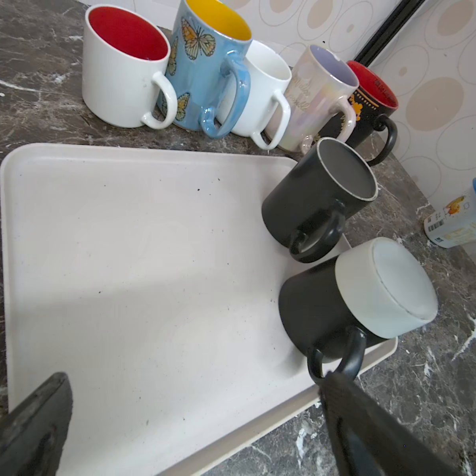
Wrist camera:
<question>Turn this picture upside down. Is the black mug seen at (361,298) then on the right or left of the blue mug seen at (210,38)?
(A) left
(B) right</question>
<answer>A</answer>
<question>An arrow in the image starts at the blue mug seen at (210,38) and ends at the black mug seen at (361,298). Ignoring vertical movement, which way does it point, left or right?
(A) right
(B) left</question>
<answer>A</answer>
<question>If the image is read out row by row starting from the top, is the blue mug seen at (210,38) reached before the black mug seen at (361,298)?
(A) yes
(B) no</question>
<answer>A</answer>
